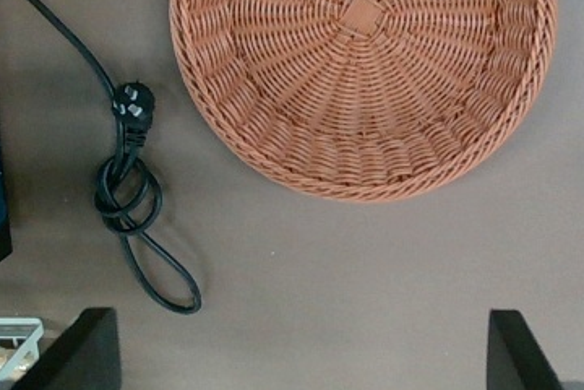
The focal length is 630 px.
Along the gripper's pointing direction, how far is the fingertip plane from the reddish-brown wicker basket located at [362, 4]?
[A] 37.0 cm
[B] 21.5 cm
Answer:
A
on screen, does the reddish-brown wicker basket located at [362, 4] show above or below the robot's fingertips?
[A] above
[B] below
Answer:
A
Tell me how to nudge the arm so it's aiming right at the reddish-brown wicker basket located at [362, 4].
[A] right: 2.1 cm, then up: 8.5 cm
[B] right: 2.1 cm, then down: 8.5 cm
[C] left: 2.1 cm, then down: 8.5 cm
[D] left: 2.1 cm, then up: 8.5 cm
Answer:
A
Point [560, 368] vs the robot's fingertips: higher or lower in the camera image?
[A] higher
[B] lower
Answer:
B
